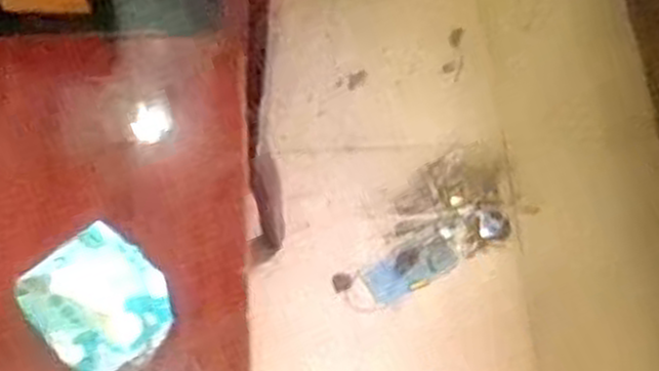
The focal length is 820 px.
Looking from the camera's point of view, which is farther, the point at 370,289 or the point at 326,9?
the point at 326,9

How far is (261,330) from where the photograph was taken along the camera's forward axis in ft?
4.714

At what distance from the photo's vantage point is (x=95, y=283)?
0.707 metres

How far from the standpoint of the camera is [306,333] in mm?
1454

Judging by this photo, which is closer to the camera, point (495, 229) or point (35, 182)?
point (35, 182)

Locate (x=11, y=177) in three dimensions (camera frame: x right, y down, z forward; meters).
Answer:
(-0.304, -0.007, 0.789)

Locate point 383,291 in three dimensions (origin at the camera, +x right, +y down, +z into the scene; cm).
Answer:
(9.9, 19.4, 148.9)

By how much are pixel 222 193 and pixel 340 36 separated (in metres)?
0.938

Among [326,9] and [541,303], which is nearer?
[541,303]

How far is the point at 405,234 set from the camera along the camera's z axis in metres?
1.541

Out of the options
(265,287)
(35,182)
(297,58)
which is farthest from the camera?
(297,58)

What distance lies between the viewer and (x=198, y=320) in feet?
2.449

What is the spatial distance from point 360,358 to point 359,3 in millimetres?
713

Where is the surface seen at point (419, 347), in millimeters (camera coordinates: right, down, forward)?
(164, 296, 1479)

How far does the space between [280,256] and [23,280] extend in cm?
78.0

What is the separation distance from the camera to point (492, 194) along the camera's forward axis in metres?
1.540

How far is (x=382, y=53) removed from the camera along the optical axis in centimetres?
166.7

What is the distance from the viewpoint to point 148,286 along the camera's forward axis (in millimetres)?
719

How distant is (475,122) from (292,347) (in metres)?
0.557

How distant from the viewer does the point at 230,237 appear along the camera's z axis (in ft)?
2.516

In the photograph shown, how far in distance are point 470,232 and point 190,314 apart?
0.863 m

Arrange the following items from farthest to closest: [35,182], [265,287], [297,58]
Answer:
[297,58], [265,287], [35,182]

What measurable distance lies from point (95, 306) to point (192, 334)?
0.091m
